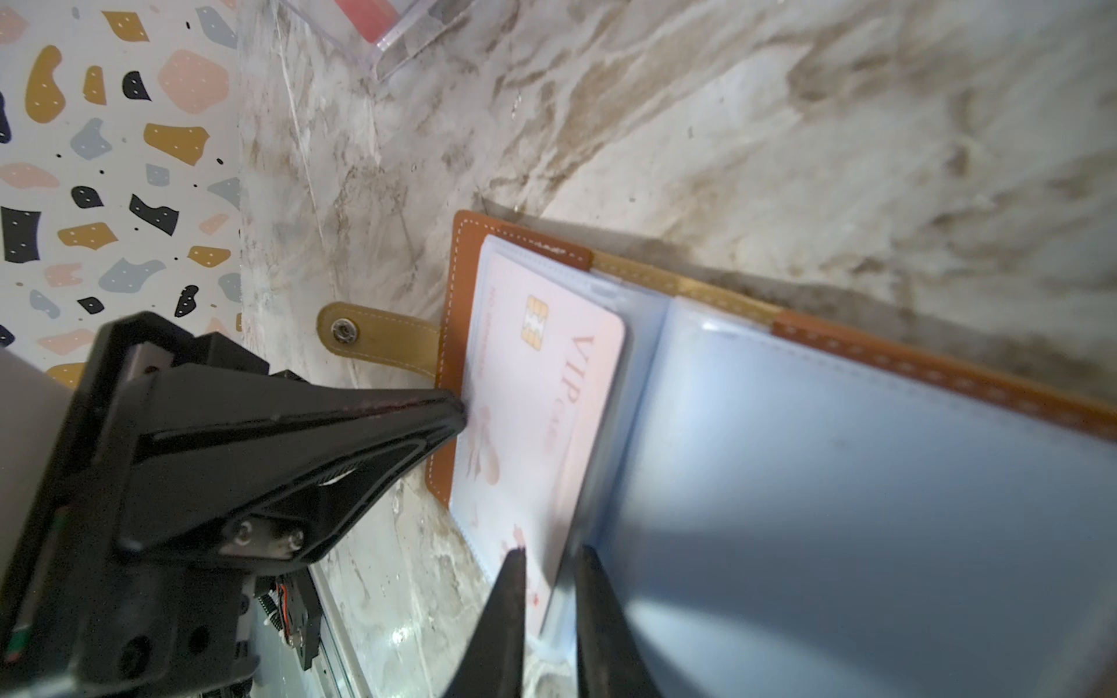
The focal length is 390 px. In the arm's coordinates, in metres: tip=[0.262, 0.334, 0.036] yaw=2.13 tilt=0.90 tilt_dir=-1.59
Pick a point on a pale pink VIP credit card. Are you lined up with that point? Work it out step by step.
Pale pink VIP credit card: pixel (544, 340)
Going straight down, the gripper lands at: (552, 564)
Gap right in the picture: about -0.001 m
Gap up in the picture: about 0.051 m
Picture right, in the arm's axes = (cos(yaw), sin(yaw)) = (cos(2.13), sin(2.13)) = (-0.531, 0.848)
Picture up, in the arm's axes = (-sin(yaw), cos(yaw)) = (-0.848, -0.531)
Move = gap right * picture right + gap up * picture up = -0.001 * (-0.531, 0.848) + 0.051 * (-0.848, -0.531) = (-0.043, -0.028) m
New position = tip + move = (0.262, 0.334) + (-0.043, -0.028) = (0.219, 0.306) m
Length of the move = sqrt((-0.043)^2 + (-0.028)^2) = 0.051 m
Lined up (within 0.02 m)? 0.051 >= 0.02, so no
